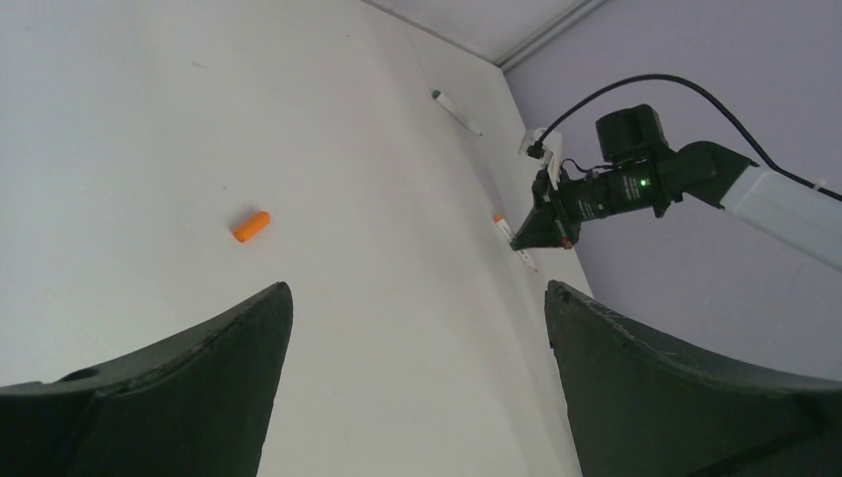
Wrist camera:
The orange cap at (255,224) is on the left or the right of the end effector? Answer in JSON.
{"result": "left"}
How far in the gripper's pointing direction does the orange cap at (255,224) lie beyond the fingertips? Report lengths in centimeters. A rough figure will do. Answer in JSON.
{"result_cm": 14}
